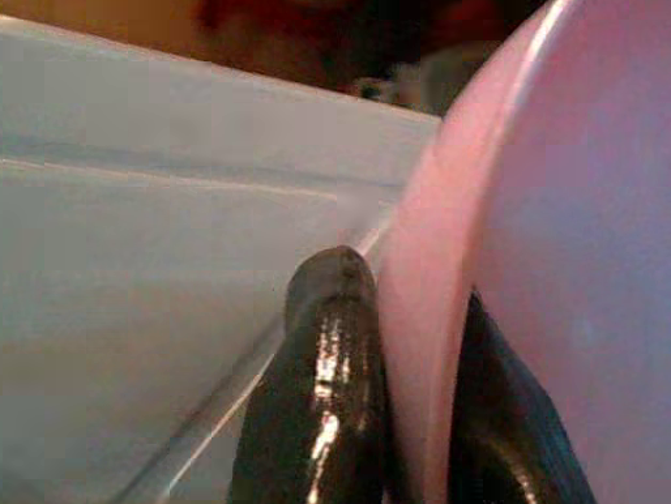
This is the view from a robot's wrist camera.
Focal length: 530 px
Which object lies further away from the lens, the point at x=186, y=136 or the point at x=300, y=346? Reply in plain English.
The point at x=186, y=136 is more distant.
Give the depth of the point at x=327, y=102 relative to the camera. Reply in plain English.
14.4 centimeters.
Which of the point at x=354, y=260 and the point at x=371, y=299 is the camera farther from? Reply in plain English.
The point at x=354, y=260 is further.
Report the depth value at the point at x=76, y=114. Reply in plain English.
That's 10.8 centimeters.
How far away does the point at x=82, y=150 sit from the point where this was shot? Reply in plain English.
Approximately 10.8 centimeters.
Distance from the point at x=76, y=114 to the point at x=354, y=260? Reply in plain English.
Estimated: 6.6 centimeters.
